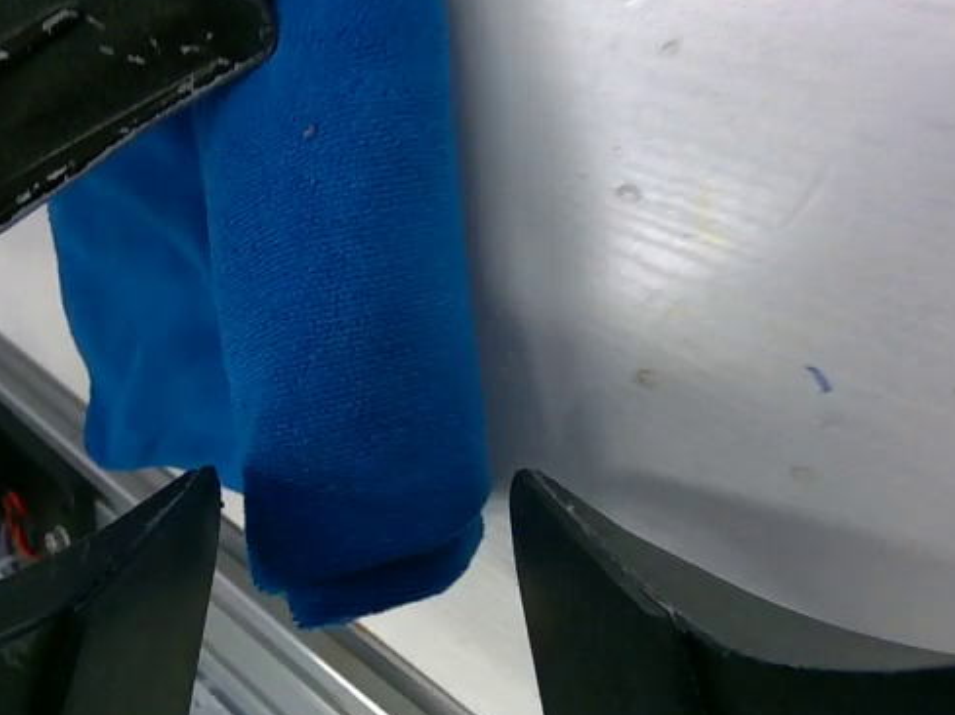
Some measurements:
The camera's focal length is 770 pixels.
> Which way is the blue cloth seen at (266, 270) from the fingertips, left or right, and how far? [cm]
left 1.9
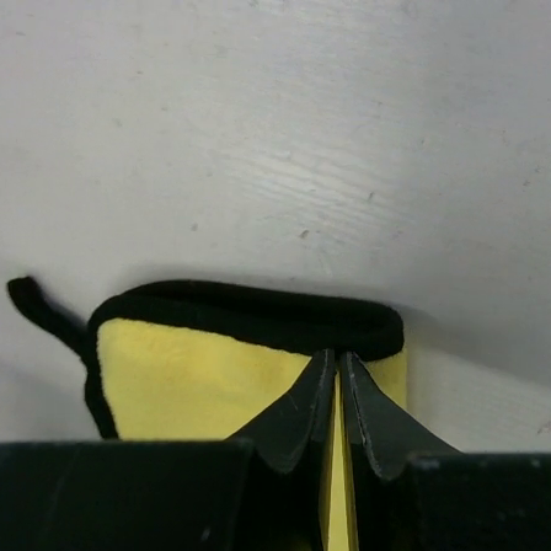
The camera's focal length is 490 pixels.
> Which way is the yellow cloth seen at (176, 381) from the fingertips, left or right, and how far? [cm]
left 6.3
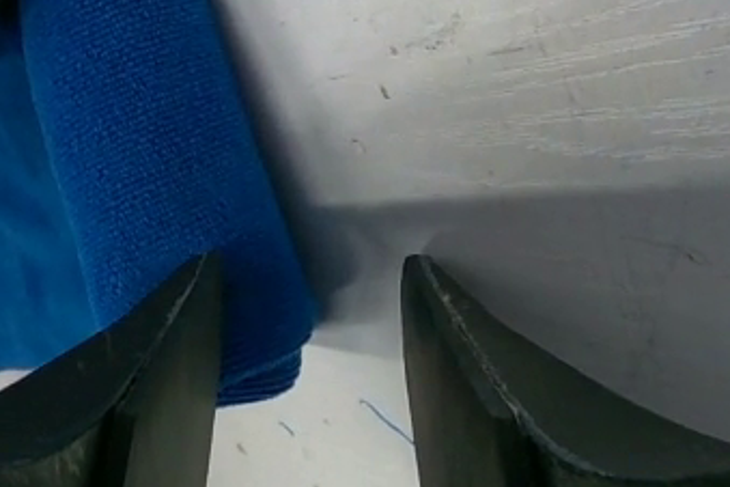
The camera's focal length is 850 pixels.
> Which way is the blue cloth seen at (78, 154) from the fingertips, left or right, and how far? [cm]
left 4.3
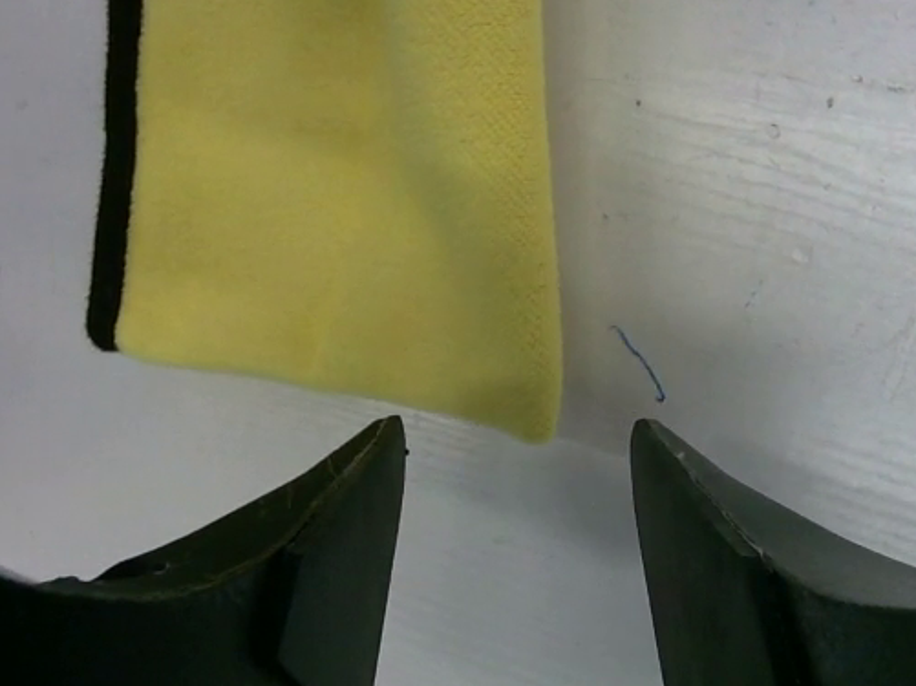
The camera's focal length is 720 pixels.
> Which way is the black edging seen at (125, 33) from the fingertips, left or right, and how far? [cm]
left 12.4
